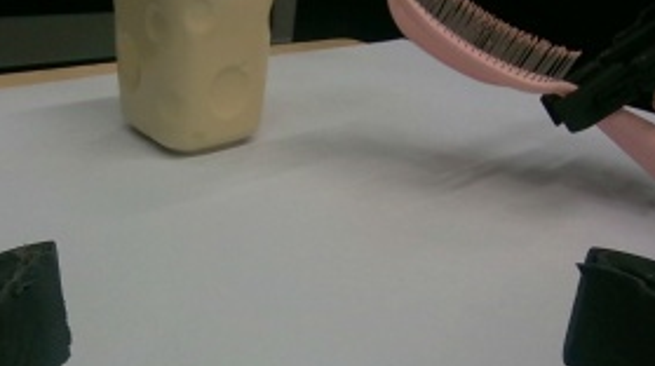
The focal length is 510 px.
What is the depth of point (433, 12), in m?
0.307
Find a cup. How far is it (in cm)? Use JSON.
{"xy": [193, 5], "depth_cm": 28.4}
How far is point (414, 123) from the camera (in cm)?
44.3
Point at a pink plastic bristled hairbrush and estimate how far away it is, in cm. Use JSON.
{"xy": [466, 38], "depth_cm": 30.4}
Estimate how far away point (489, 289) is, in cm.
25.1
